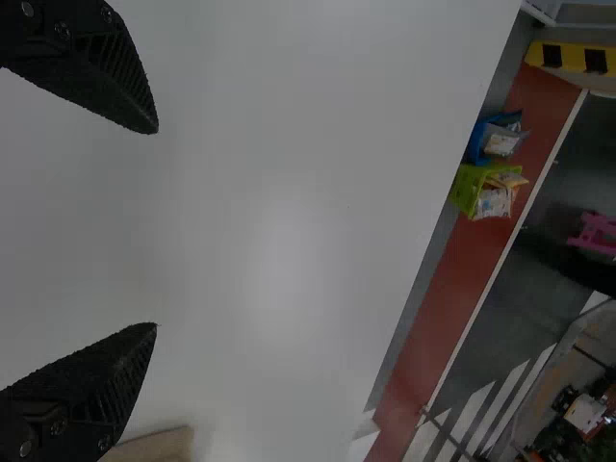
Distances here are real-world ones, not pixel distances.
dist pixel column 501, row 295 to pixel column 569, row 439: 8282mm.
dist pixel column 30, row 148 to pixel column 422, row 324: 2718mm.
dist pixel column 346, row 331 to pixel column 280, row 445: 204mm.
